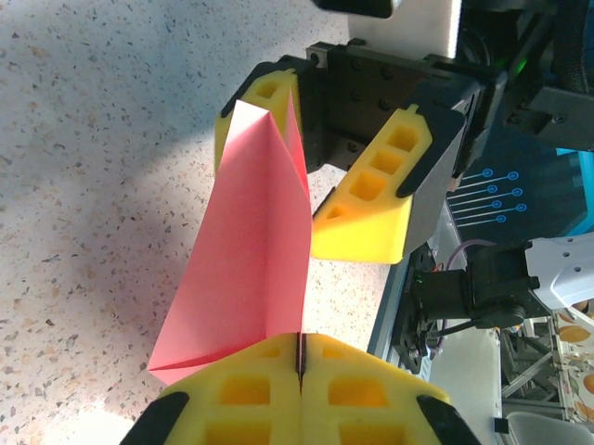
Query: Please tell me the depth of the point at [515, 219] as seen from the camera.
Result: 709mm.
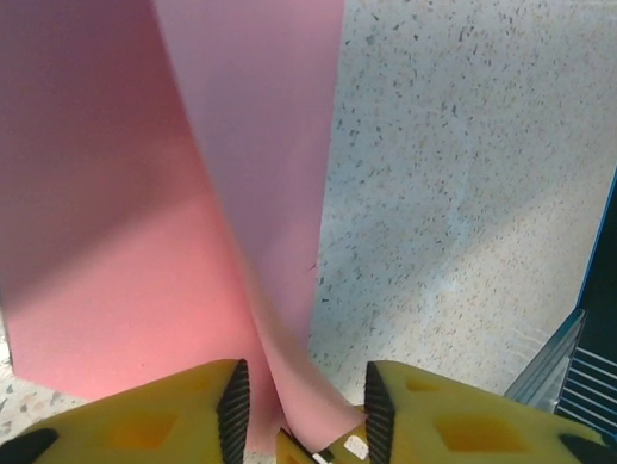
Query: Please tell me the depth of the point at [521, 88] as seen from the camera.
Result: 256mm.
